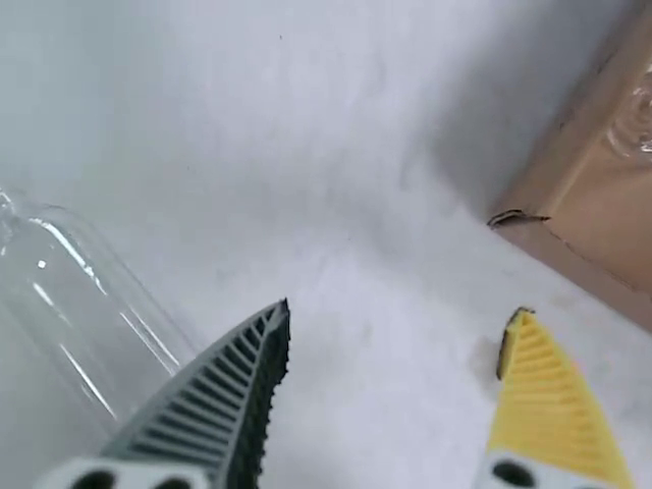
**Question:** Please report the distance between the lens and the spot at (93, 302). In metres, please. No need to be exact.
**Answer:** 0.18 metres

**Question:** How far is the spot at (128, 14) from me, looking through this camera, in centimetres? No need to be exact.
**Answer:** 17 centimetres

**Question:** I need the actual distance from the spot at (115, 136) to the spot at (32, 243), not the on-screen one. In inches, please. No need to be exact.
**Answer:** 2 inches

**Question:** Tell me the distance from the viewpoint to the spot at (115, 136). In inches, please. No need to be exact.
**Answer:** 7 inches

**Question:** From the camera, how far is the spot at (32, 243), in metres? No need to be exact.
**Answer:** 0.18 metres

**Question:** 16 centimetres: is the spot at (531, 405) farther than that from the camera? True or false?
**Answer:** False

